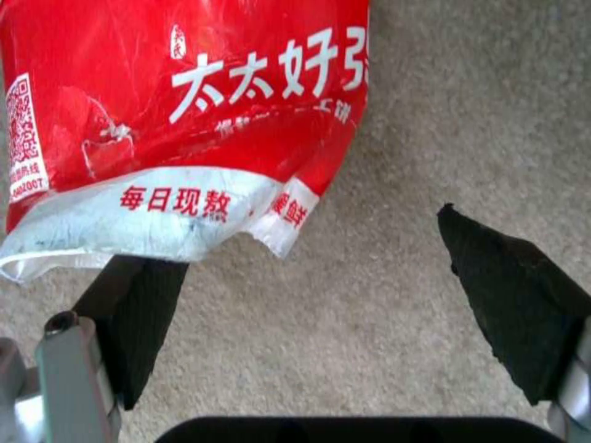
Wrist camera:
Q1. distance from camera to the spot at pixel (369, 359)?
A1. 0.167 m.

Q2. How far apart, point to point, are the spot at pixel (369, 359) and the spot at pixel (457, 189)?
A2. 0.082 m.

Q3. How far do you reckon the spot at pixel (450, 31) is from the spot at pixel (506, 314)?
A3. 0.091 m.

